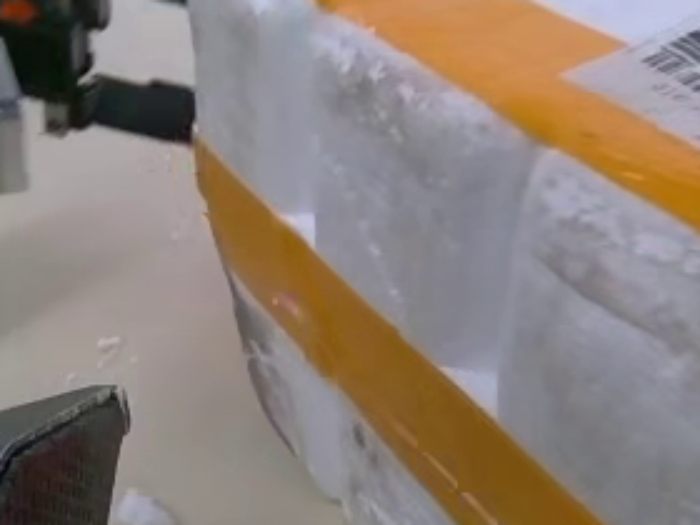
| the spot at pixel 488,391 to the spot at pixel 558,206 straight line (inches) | 2.2 |
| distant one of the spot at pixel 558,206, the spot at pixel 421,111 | spot at pixel 421,111 |
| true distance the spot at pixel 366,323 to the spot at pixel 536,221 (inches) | 3.4 |
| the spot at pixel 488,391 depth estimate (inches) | 8.7 |
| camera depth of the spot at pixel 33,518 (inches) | 2.9 |
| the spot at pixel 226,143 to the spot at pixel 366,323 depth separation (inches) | 1.7 |
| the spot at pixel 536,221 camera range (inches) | 7.3 |
